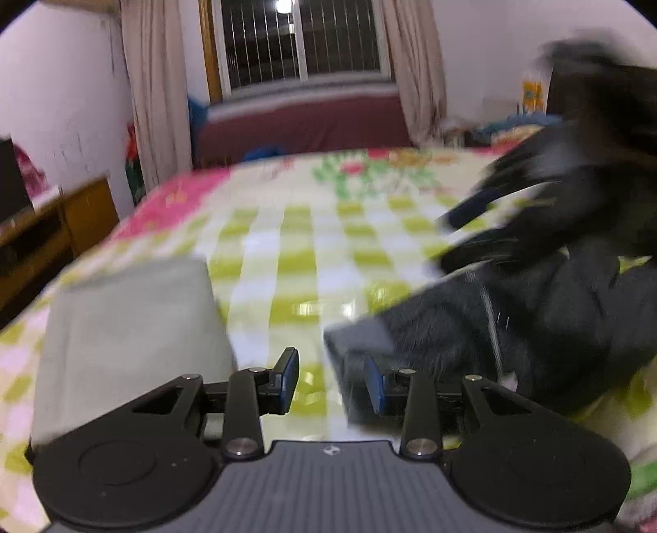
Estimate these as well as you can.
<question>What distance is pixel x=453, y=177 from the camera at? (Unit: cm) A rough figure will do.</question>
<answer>80</answer>
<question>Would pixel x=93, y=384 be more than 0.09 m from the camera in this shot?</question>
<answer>yes</answer>
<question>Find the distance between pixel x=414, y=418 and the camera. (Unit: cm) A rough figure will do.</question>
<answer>7</answer>
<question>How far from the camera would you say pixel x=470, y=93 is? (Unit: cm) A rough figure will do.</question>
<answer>194</answer>
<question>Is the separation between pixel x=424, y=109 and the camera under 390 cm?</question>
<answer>yes</answer>
